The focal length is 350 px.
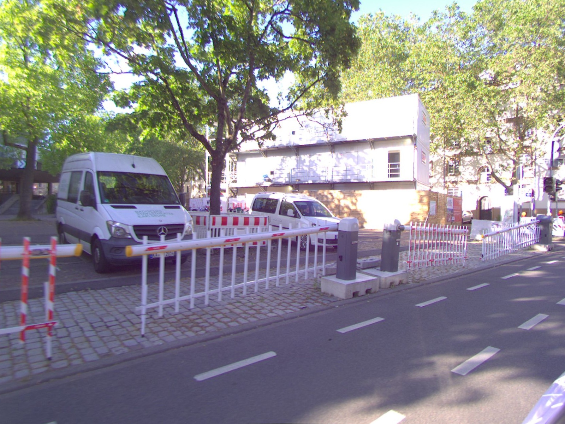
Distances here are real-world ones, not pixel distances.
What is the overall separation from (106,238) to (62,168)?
4.42 metres

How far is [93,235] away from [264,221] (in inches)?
199

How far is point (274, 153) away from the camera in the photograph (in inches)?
1132

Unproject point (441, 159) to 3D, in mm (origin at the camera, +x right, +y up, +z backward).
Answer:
(19720, 6274, -43352)

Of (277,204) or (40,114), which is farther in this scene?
(40,114)

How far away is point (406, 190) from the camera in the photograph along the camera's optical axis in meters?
22.0

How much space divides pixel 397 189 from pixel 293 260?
14940 millimetres

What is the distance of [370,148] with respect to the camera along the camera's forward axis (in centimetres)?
2469

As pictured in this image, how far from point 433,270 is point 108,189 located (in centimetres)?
842

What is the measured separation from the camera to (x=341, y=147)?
84.6ft

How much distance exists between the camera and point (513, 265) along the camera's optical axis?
33.2ft

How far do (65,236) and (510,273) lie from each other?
37.8ft

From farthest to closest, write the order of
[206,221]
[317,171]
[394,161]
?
[317,171]
[394,161]
[206,221]

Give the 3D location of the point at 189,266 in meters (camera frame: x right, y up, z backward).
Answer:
(-2.16, -1.20, -8.14)

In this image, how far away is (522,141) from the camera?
32.7 meters

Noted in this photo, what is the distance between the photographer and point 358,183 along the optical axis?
25.2 meters

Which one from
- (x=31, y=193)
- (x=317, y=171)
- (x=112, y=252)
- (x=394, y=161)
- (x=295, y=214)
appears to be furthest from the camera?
(x=317, y=171)

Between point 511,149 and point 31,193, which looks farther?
point 511,149

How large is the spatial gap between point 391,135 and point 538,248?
1101 cm

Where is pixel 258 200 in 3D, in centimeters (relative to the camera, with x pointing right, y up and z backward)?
(-94, 45, -1397)

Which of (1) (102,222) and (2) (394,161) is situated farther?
(2) (394,161)

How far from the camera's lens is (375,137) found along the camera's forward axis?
24.4 m

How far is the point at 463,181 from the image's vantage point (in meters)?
41.4
